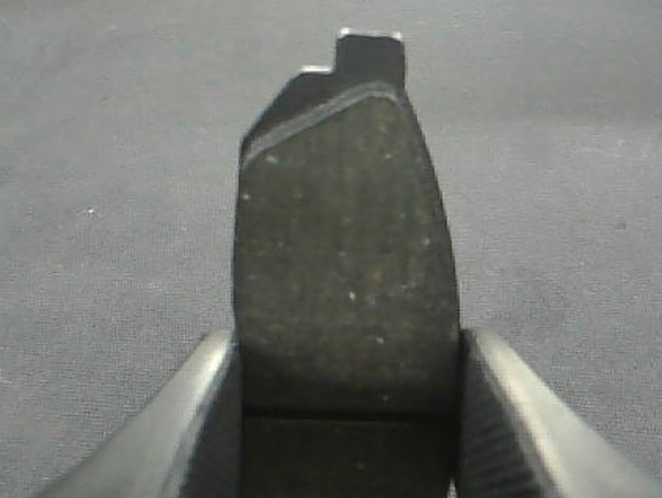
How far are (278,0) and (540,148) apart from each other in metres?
0.39

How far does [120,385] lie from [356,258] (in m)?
0.34

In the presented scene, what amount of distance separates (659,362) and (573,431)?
0.35m

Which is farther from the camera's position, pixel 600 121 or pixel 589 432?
pixel 600 121

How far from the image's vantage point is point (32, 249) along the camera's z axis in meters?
0.54

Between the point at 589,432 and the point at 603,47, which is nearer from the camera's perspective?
the point at 589,432

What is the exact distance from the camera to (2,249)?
54.1cm

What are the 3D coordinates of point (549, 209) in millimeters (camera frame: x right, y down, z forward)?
(148, -27, 523)

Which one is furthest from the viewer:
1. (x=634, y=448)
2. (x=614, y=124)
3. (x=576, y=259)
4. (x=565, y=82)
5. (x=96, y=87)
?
(x=96, y=87)

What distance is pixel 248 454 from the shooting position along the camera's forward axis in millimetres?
125

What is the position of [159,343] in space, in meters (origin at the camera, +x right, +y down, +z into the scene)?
(-0.100, 0.054, 0.459)

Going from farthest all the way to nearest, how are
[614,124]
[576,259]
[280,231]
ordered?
[614,124], [576,259], [280,231]

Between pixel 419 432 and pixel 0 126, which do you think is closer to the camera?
pixel 419 432

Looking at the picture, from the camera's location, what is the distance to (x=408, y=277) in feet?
0.40

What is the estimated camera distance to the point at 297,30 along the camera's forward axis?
78.0 cm

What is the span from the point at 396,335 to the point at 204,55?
677 mm

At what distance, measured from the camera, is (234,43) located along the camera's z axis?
0.77 m

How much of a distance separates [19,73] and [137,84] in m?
0.13

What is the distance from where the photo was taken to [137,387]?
43.4 centimetres

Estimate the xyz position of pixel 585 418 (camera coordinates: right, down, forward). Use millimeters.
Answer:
(127, 84, 392)

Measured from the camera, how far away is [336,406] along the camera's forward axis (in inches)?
4.85

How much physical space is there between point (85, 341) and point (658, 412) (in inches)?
12.48

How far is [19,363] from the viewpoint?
17.98 inches
